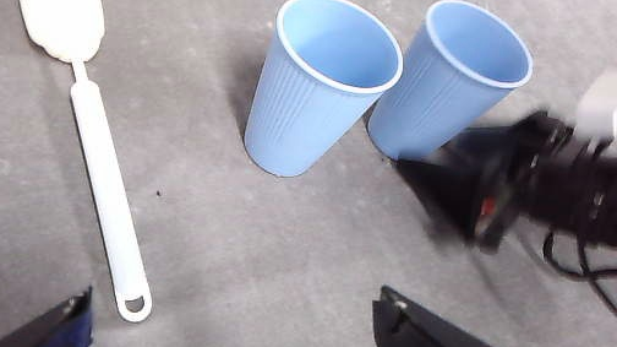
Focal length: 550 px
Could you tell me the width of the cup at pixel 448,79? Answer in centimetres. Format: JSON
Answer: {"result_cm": 7.1}
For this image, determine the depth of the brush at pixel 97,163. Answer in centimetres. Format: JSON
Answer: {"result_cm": 34.6}
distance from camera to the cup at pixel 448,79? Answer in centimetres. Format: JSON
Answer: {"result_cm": 37.0}
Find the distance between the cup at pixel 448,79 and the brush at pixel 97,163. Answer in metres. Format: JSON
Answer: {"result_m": 0.236}
